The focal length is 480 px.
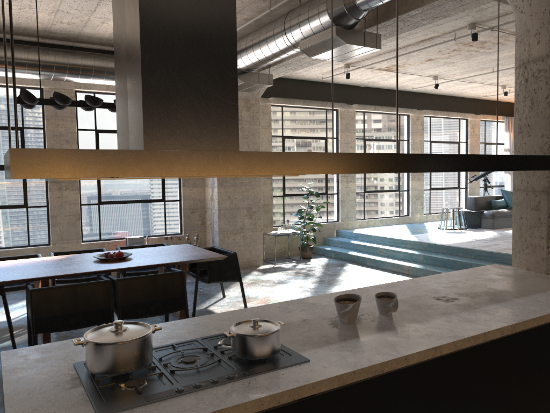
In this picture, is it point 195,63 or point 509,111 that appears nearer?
point 195,63

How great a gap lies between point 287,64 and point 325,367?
5822 millimetres

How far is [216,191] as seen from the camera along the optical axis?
8610 mm

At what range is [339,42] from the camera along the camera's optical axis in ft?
16.3

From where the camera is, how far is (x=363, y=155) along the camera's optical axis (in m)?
2.11

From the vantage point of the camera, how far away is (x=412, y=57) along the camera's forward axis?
807 cm

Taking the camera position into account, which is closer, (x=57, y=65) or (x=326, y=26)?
(x=326, y=26)

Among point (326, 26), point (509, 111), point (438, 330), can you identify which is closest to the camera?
point (438, 330)

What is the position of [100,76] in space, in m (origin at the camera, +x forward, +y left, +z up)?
(7.34, 2.69, 2.00)

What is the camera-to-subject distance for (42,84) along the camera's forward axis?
7484mm

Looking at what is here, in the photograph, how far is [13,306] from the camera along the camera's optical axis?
21.0 ft

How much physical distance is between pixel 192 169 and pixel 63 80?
6.46 metres

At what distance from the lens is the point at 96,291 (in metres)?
4.46

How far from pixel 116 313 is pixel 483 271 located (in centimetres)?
328

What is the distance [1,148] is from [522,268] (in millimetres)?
7288

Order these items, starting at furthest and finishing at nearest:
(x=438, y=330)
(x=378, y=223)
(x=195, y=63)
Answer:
1. (x=378, y=223)
2. (x=438, y=330)
3. (x=195, y=63)

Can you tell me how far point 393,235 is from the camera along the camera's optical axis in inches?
380

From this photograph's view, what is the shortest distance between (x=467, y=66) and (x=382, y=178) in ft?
11.1

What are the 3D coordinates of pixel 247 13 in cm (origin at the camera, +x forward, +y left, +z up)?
(617, 35, 250)

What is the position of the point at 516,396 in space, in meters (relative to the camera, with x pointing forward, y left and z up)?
(2.39, -1.21, -0.95)

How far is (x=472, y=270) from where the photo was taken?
12.0 ft

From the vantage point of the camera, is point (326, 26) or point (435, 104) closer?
point (326, 26)

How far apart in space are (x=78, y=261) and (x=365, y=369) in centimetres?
446
